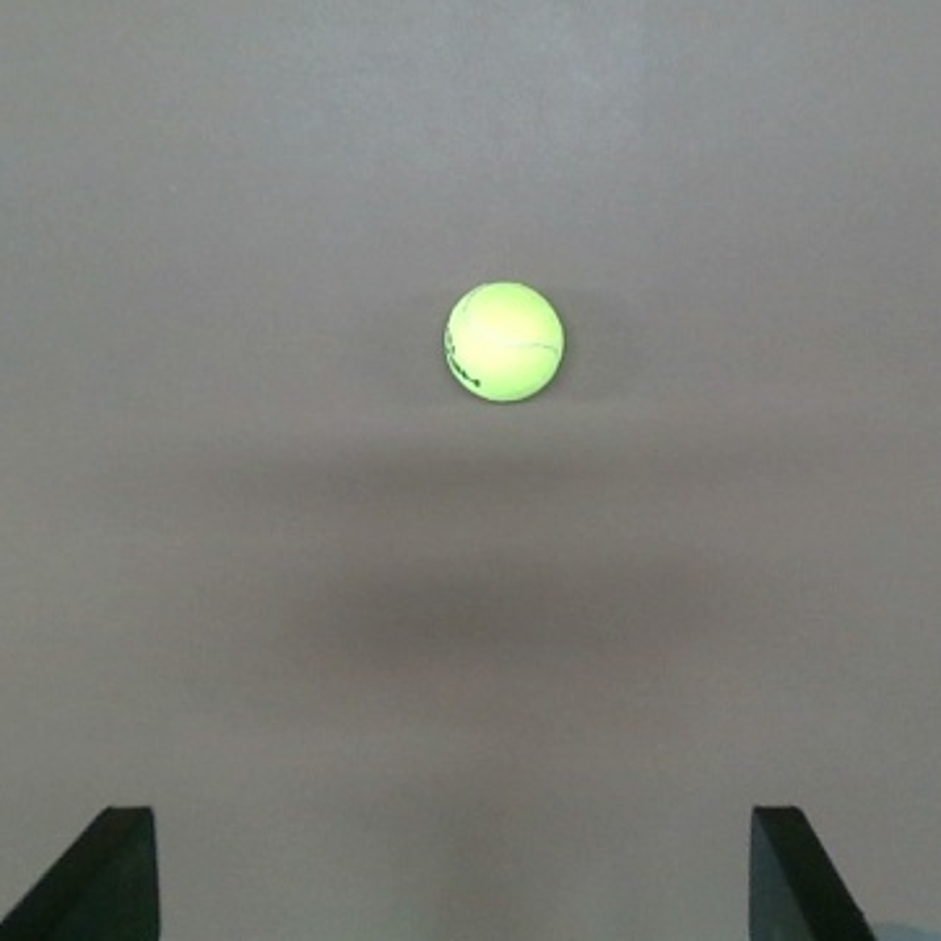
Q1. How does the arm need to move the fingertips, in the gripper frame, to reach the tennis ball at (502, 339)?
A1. Move 0.1 centimetres to the right, 8.4 centimetres up and 37.8 centimetres forward.

